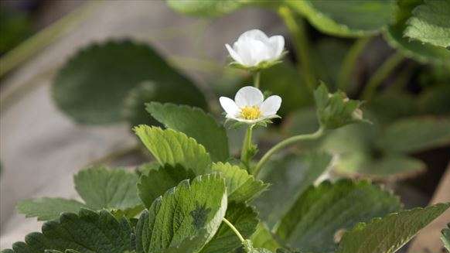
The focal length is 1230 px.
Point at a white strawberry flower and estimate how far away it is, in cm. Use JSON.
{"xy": [250, 106], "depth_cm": 54.4}
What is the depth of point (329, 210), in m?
0.614
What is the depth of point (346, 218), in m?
0.609
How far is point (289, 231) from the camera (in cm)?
61.1
